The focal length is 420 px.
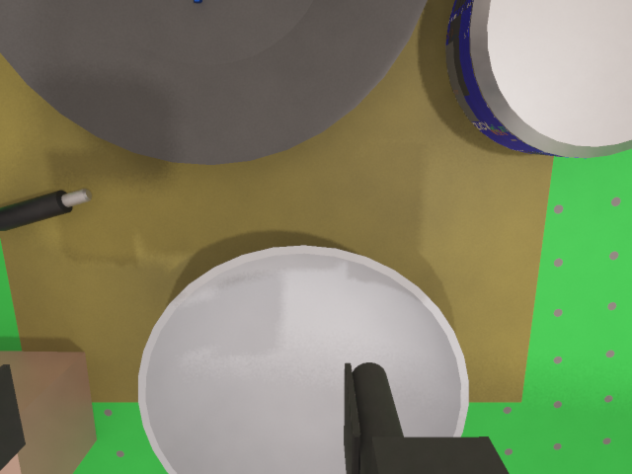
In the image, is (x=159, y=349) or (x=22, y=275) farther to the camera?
(x=22, y=275)

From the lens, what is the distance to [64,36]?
15.4 cm

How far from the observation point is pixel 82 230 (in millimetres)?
183

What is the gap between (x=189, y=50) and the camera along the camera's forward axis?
16.1cm

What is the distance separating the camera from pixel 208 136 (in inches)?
6.33

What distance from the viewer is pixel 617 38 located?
0.131m

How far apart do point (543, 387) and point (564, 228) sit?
79mm

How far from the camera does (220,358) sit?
7.53 inches

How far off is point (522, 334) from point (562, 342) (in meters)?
0.020

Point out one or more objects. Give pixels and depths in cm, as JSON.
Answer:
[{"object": "can", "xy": [544, 73], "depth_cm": 13.4}, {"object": "bowl", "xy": [284, 359], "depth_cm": 19.4}, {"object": "cube", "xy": [51, 411], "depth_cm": 17.3}, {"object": "plug", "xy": [40, 208], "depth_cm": 17.1}]

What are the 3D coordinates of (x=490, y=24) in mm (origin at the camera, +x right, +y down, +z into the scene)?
(54, -66, 130)

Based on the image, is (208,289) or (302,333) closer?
(208,289)

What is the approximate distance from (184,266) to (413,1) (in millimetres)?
140

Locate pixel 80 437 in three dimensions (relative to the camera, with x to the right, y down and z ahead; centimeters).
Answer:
(-11.0, 9.4, 19.5)

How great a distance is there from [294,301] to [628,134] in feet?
0.452

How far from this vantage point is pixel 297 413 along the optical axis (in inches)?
7.89

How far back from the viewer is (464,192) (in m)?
0.178
